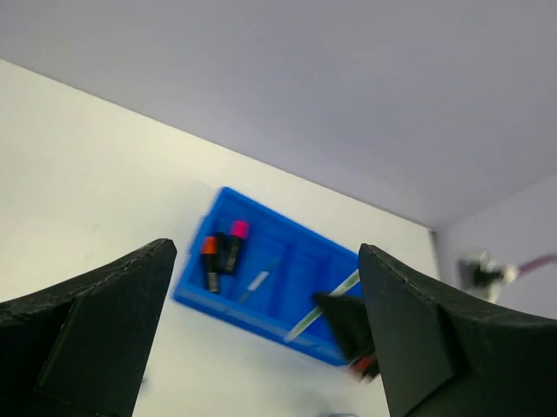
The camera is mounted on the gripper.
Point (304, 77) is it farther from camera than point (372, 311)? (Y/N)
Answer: Y
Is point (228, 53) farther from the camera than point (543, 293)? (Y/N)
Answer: N
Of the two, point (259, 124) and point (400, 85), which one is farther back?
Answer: point (259, 124)
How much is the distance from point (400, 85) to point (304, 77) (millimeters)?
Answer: 171mm
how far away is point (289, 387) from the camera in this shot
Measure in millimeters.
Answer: 568mm
